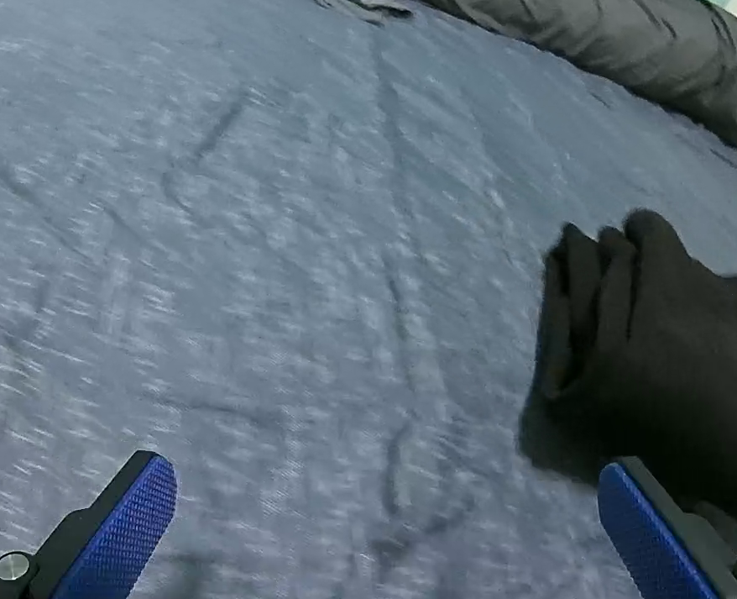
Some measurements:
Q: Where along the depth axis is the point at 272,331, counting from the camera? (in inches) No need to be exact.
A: approx. 10 inches
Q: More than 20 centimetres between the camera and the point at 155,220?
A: yes
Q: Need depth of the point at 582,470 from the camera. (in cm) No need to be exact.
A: approx. 27 centimetres
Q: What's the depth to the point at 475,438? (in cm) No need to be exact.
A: approx. 26 centimetres
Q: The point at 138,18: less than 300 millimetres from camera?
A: no
